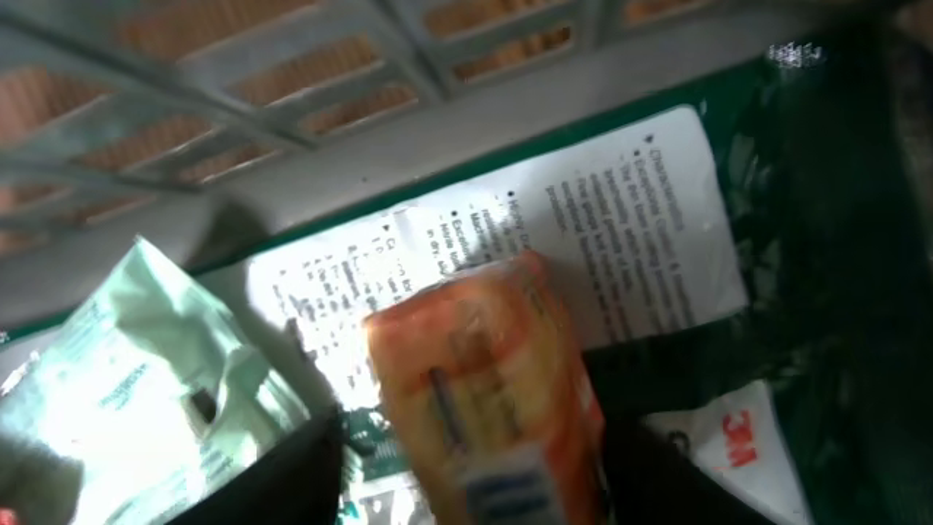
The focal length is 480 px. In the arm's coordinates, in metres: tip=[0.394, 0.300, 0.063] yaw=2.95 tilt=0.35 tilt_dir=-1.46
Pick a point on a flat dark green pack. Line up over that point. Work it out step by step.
Flat dark green pack: pixel (613, 219)
Going straight down, the gripper lands at: (465, 430)
Offset right in the picture ≈ 0.033 m
Offset up in the picture ≈ 0.042 m
Picture right, in the arm's axes = (cos(yaw), sin(yaw)) = (cos(2.95), sin(2.95)) = (-0.982, 0.190)
Picture up, in the arm's axes = (-sin(yaw), cos(yaw)) = (-0.190, -0.982)
Move = offset right × picture right + offset up × picture up = 0.033 × (-0.982, 0.190) + 0.042 × (-0.190, -0.982) = (-0.040, -0.035) m
Goal = tip + move = (0.394, 0.300) + (-0.040, -0.035) = (0.354, 0.265) m
Length of the move = √((-0.040)² + (-0.035)²) = 0.053 m
Lined up before the move (within 0.02 m)? 0.053 ≥ 0.02, so no
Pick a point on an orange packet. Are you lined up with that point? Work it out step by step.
Orange packet: pixel (489, 381)
Going straight down, the gripper lands at: (465, 430)
Offset right in the picture ≈ 0.007 m
Offset up in the picture ≈ 0.019 m
Picture right, in the arm's axes = (cos(yaw), sin(yaw)) = (cos(2.95), sin(2.95)) = (-0.982, 0.190)
Picture up, in the arm's axes = (-sin(yaw), cos(yaw)) = (-0.190, -0.982)
Move = offset right × picture right + offset up × picture up = 0.007 × (-0.982, 0.190) + 0.019 × (-0.190, -0.982) = (-0.010, -0.017) m
Goal = tip + move = (0.394, 0.300) + (-0.010, -0.017) = (0.384, 0.283) m
Length of the move = √((-0.010)² + (-0.017)²) = 0.01972 m
Lined up (within 0.02 m)? 0.01972 < 0.02, so yes
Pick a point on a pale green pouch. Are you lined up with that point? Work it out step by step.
Pale green pouch: pixel (131, 381)
Going straight down, the gripper lands at: (465, 430)
Offset right in the picture ≈ -0.085 m
Offset up in the picture ≈ 0.001 m
Picture right, in the arm's axes = (cos(yaw), sin(yaw)) = (cos(2.95), sin(2.95)) = (-0.982, 0.190)
Picture up, in the arm's axes = (-sin(yaw), cos(yaw)) = (-0.190, -0.982)
Move = offset right × picture right + offset up × picture up = -0.085 × (-0.982, 0.190) + 0.001 × (-0.190, -0.982) = (0.083, -0.017) m
Goal = tip + move = (0.394, 0.300) + (0.083, -0.017) = (0.477, 0.283) m
Length of the move = √(0.083² + (-0.017)²) = 0.085 m
Lined up (within 0.02 m)? 0.085 ≥ 0.02, so no
